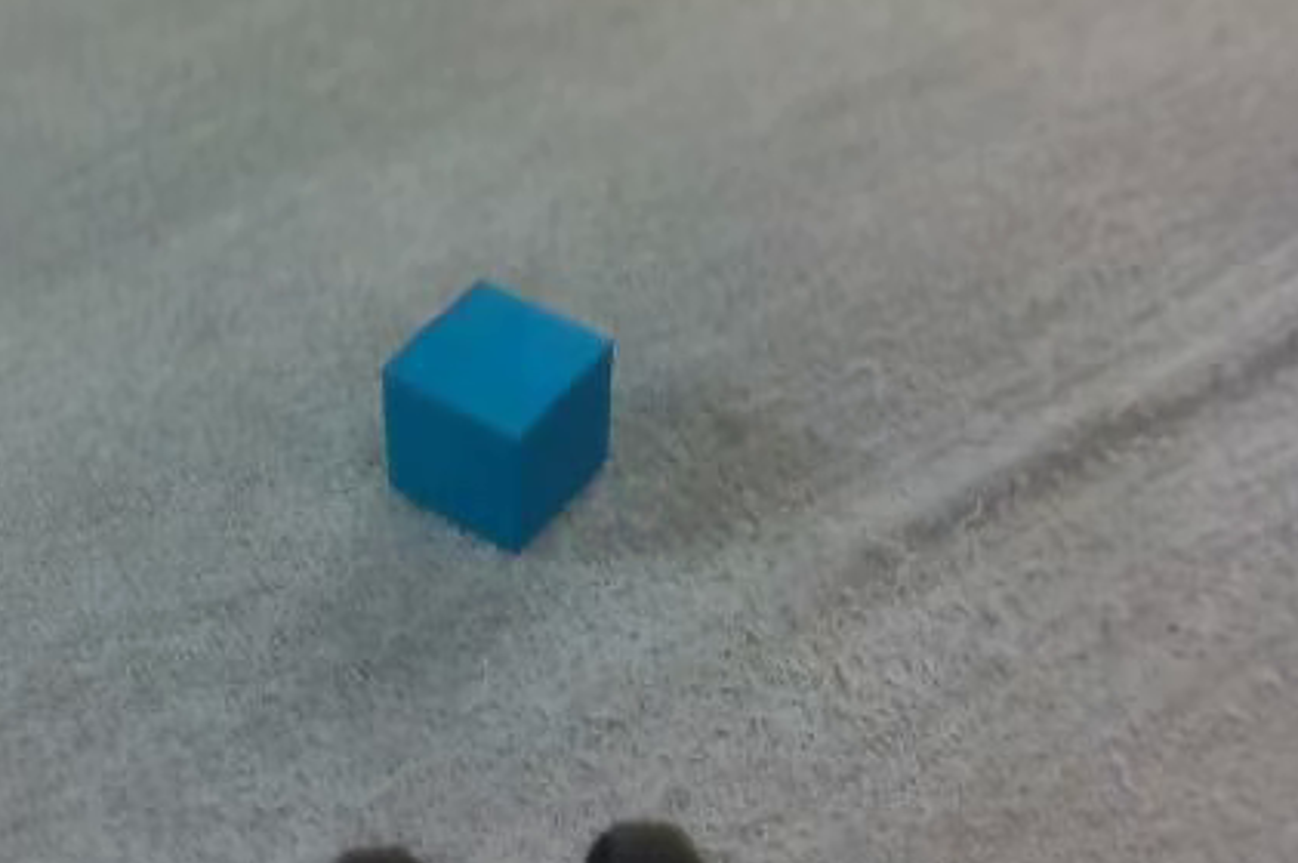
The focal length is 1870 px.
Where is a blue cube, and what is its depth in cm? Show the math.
Location: (497, 408)
Edges: (446, 520), (542, 309)
Size in pixels = √((542 − 446)² + (520 − 309)²) = 232 px
True size ≈ 5.0 cm
Depth = focal length × true size / size in pixels = 1870 × 5.0 / 232 = 40.3 cm
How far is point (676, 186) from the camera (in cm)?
47.5
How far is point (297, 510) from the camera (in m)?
0.412
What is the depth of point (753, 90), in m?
0.498
